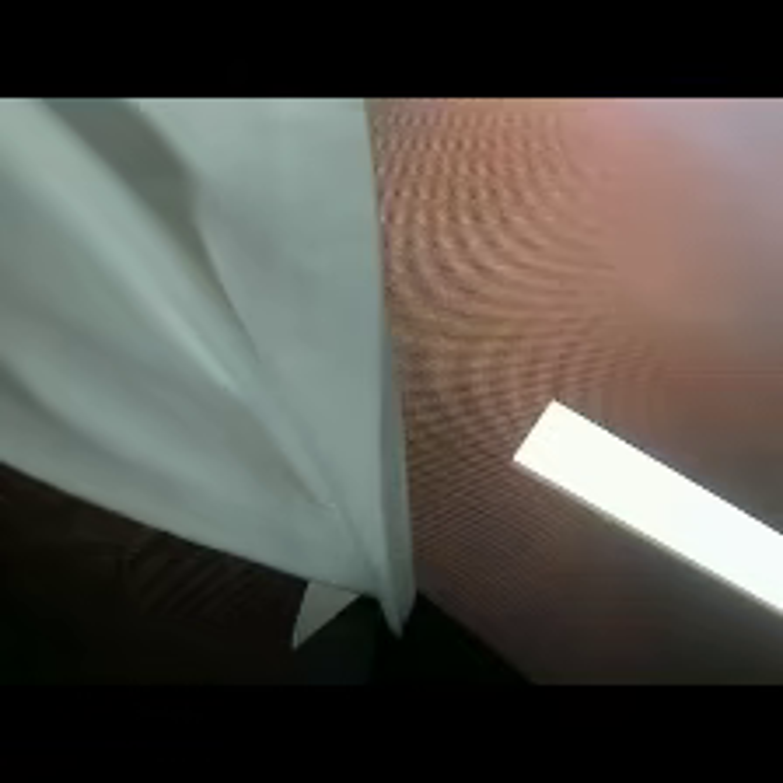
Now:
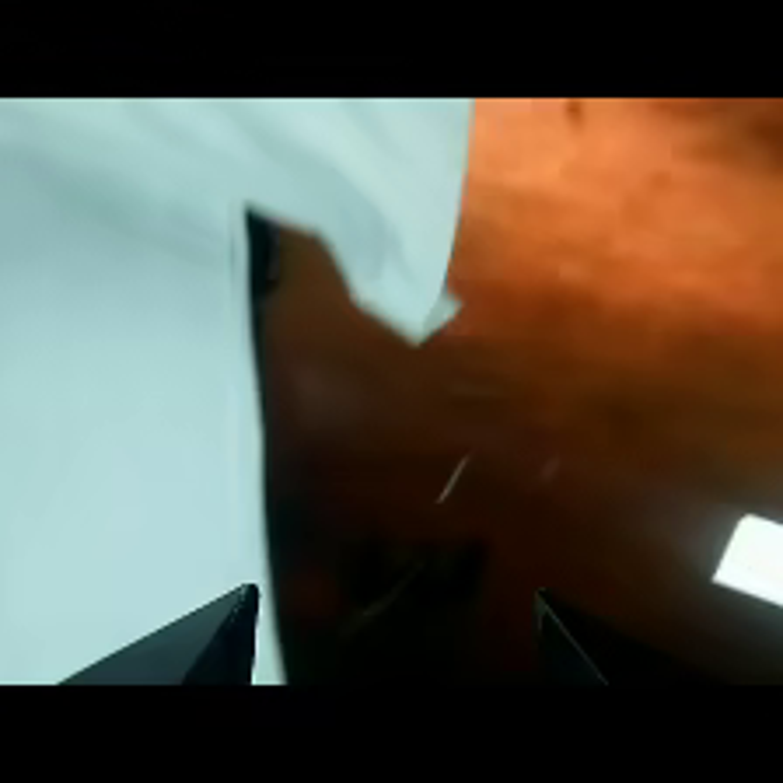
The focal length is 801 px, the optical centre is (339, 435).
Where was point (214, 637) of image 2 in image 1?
on the gripper
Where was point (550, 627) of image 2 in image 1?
on the gripper
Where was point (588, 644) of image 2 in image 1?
on the gripper
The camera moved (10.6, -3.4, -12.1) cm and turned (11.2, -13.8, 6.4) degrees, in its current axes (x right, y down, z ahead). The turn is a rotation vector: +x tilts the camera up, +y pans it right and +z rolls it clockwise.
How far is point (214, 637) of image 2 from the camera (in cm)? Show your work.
In image 1: it moves with the camera, so can't triangulate
Estimated depth ≈ 13.6 cm
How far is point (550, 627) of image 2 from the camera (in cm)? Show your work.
In image 1: it moves with the camera, so can't triangulate
Estimated depth ≈ 14.8 cm
